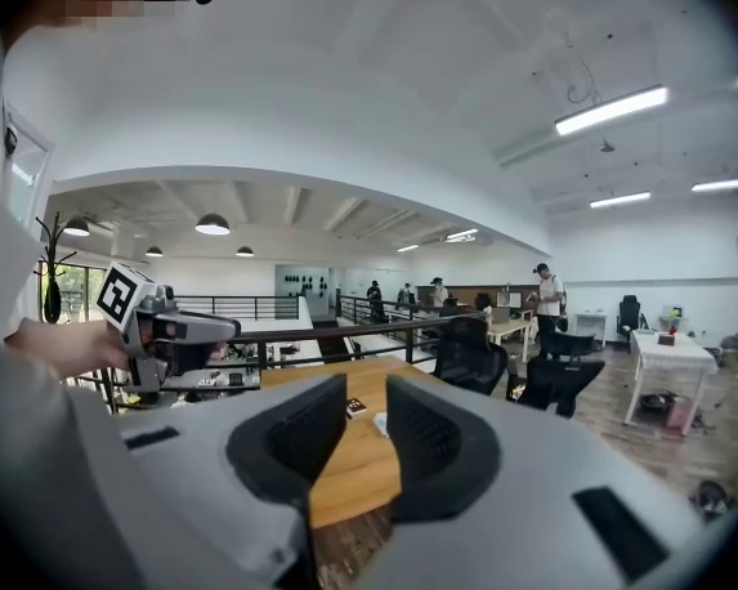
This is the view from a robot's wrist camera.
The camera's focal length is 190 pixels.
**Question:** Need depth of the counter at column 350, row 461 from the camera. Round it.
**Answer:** 0.5 m.

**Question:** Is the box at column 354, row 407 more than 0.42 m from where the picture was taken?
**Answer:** Yes.

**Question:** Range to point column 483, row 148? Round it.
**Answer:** 2.4 m.

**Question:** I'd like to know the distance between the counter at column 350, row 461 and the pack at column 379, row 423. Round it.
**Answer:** 0.2 m.

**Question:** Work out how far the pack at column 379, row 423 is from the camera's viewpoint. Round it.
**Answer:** 0.7 m.

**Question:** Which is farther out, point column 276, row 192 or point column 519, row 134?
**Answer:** Point column 276, row 192.

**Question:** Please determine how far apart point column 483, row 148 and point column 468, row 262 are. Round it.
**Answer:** 4.2 m.

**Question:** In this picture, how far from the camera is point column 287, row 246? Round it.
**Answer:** 6.3 m.

